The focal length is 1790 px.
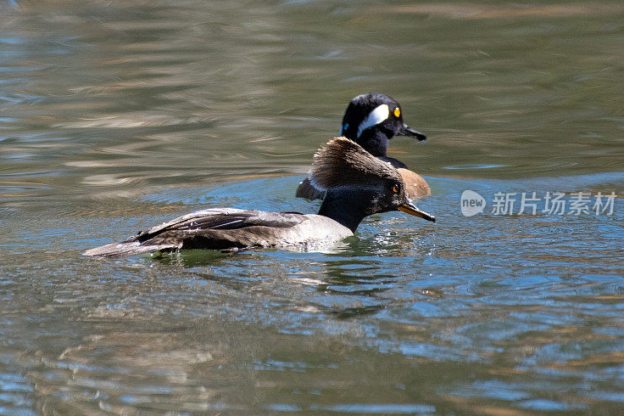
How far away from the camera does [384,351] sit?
8940mm

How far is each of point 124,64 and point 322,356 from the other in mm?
21427

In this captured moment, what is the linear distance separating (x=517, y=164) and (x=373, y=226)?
4.79 metres

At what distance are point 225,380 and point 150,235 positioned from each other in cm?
439

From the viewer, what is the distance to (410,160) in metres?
21.5

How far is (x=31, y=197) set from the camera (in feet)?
58.9

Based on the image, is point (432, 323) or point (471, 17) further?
point (471, 17)

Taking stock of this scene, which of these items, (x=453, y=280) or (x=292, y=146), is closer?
(x=453, y=280)

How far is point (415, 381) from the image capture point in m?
8.26

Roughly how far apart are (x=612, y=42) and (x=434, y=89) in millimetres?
4500

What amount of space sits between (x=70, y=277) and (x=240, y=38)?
69.5 ft

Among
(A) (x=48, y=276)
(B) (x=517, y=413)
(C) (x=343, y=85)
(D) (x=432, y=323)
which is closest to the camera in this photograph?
(B) (x=517, y=413)

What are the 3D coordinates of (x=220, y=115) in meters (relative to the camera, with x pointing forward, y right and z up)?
(24.98, -1.29, 1.29)

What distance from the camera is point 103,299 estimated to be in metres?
10.7

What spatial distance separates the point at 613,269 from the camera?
36.7 feet

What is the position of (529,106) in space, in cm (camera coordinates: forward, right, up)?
(2461, 300, 140)

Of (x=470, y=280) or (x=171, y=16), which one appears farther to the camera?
(x=171, y=16)

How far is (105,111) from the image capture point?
83.2ft

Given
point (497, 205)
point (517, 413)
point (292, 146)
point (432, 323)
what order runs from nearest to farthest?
point (517, 413) < point (432, 323) < point (497, 205) < point (292, 146)

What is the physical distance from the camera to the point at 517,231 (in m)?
13.8

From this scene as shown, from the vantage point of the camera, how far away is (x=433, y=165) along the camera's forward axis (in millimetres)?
20641

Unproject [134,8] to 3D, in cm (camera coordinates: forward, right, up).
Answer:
(3723, -370, 416)

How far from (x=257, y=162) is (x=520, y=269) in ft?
32.7
